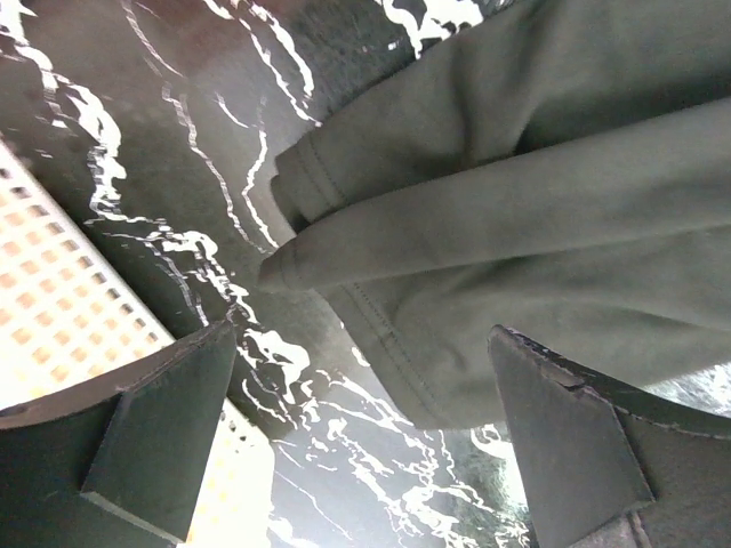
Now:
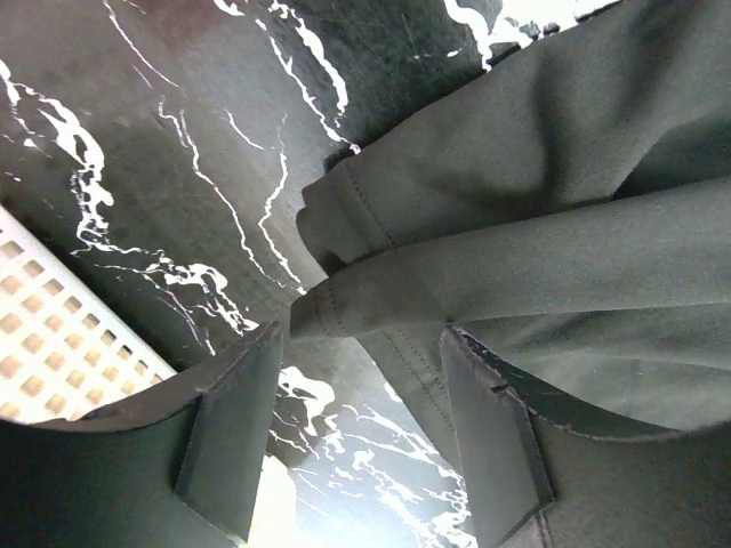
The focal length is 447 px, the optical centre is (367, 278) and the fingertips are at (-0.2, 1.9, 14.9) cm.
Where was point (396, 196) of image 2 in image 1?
[348, 161]
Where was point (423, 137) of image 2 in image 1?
[368, 111]
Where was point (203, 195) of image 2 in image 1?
[198, 168]
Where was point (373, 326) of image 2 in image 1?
[329, 279]
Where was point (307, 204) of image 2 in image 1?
[280, 172]
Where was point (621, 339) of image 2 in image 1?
[537, 284]
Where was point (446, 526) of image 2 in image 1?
[416, 503]
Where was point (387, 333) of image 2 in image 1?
[347, 289]
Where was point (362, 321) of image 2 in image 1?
[320, 274]
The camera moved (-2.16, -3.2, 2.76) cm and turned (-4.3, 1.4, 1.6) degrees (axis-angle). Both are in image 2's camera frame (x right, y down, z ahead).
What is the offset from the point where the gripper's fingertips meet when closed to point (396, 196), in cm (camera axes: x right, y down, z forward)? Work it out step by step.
Same point in image 1: (348, 161)
Lens distortion: small
With the camera's turn undone = (348, 161) rotated by (4.3, -1.4, -1.6) degrees = (333, 125)
Parallax in y = 125 - 196 = -71 px
Pixels from centre = 125 - 278 = -153 px
Depth = (focal length · move down - pixels from centre · move ahead) / parallax = (447 · (-3.2) - (-153) · 2.76) / (-71) = (-1430.4 - (-422.28)) / (-71) = -1008.12 / (-71) = 14.2 cm
Right of the camera = (x - centre x) · depth / focal length = (396 - 367) · 14.2 / 447 = 0.9 cm
Down from the camera = (y - centre y) · depth / focal length = (196 - 278) · 14.2 / 447 = -2.6 cm
From the fingertips = (right, down, depth) - fingertips = (0.9, -2.6, 14.2) - (-0.2, 1.9, 14.9) = (1.1, -4.5, -0.7) cm
Between the fingers? no
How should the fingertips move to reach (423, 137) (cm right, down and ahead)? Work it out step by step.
Same point in image 1: (368, 111)
Lens distortion: small
With the camera's turn undone = (368, 111) rotated by (4.3, -1.4, -1.6) degrees = (352, 72)
Parallax in x = 352 - 423 = -71 px
Pixels from centre = 352 - 367 = -15 px
Depth = (focal length · move right - pixels from centre · move ahead) / parallax = (447 · (-2.16) - (-15) · 2.76) / (-71) = (-965.52 - (-41.4)) / (-71) = -924.12 / (-71) = 13.0 cm
Right of the camera = (x - centre x) · depth / focal length = (423 - 367) · 13.0 / 447 = 1.6 cm
Down from the camera = (y - centre y) · depth / focal length = (137 - 278) · 13.0 / 447 = -4.1 cm
From the fingertips = (right, down, depth) - fingertips = (1.6, -4.1, 13.0) - (-0.2, 1.9, 14.9) = (1.8, -6.0, -1.9) cm
Between the fingers? no
